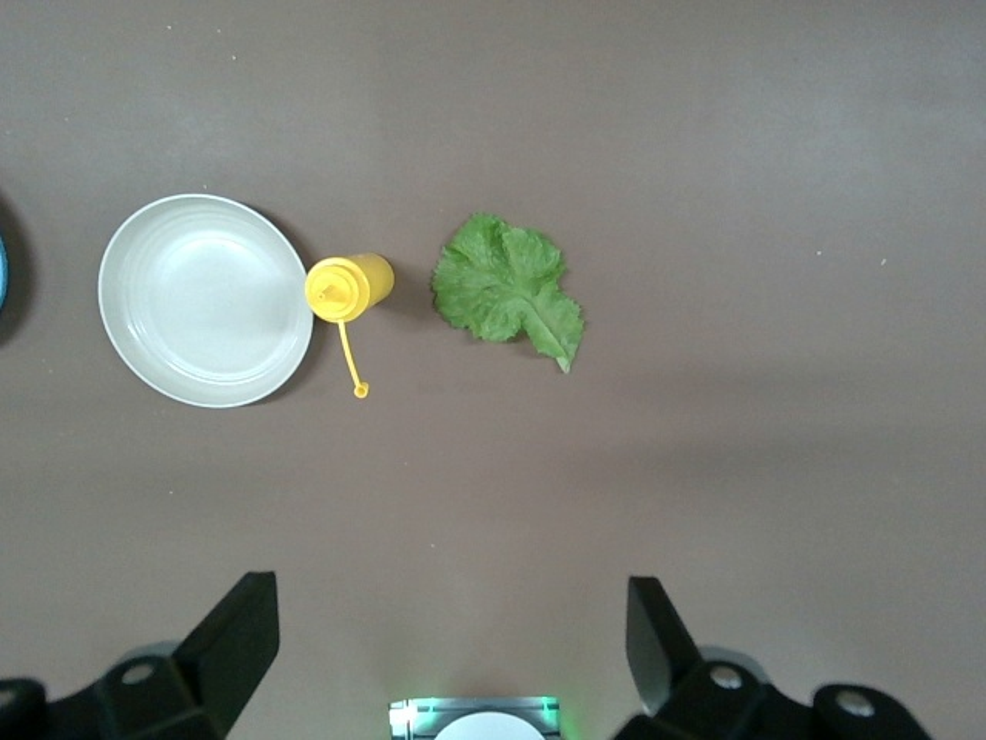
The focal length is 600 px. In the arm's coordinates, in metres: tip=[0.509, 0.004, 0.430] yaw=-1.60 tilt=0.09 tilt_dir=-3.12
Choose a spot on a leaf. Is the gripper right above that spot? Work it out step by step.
Leaf: pixel (495, 281)
Where the gripper would land: (479, 344)
Gap right in the picture ≈ 0.017 m
Gap up in the picture ≈ 0.061 m
Picture right, in the arm's axes = (cos(yaw), sin(yaw)) = (cos(-1.60), sin(-1.60)) = (-0.029, -1.000)
Picture up, in the arm's axes = (-sin(yaw), cos(yaw)) = (1.000, -0.029)
Move = gap right × picture right + gap up × picture up = 0.017 × (-0.029, -1.000) + 0.061 × (1.000, -0.029) = (0.061, -0.019) m
Target = tip + move = (0.509, 0.004) + (0.061, -0.019) = (0.570, -0.015) m
Distance to move = √(0.061² + (-0.019)²) = 0.064 m
Lined up (within 0.02 m)? 0.064 ≥ 0.02, so no
